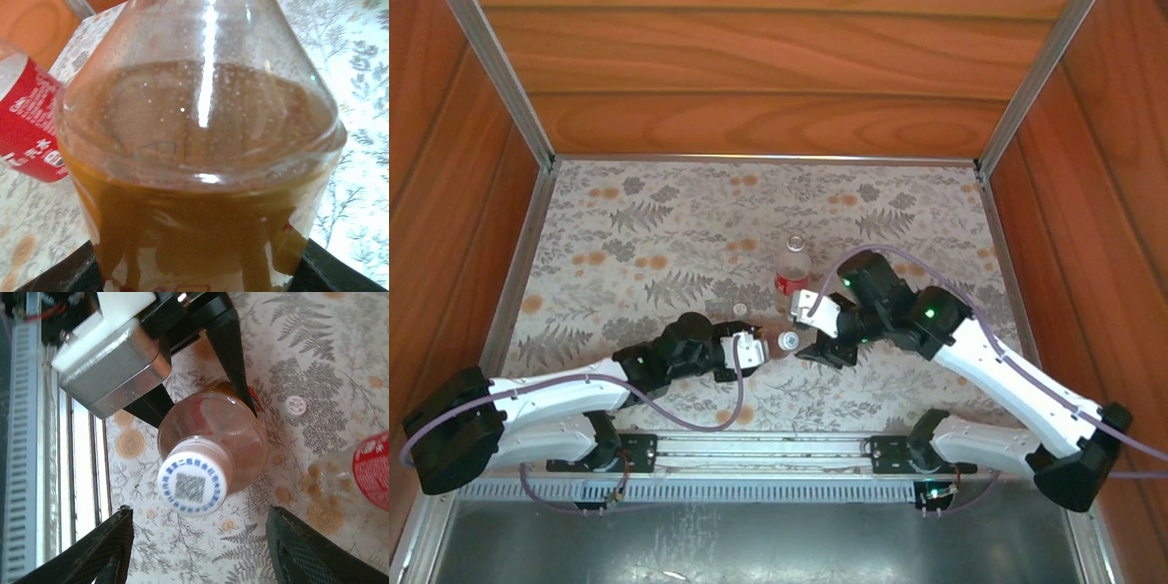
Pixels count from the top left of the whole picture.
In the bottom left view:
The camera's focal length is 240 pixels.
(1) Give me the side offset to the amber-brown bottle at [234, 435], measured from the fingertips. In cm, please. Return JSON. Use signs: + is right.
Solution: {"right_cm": 1.9}
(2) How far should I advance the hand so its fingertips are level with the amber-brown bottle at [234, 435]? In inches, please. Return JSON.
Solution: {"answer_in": 1.7}
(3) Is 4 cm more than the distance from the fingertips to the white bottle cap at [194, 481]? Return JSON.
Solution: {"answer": true}
